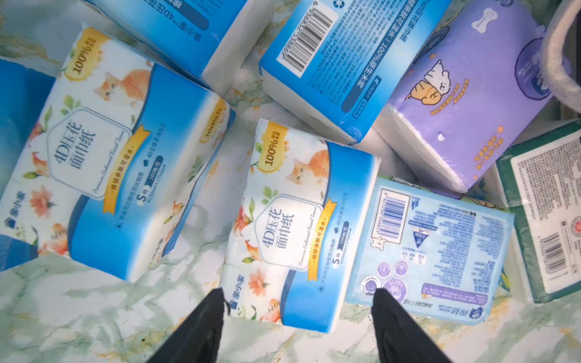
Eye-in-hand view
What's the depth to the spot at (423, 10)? 6in
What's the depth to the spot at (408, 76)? 7in
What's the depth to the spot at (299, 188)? 6in
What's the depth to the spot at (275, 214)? 6in
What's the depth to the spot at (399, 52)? 6in
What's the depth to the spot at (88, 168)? 5in
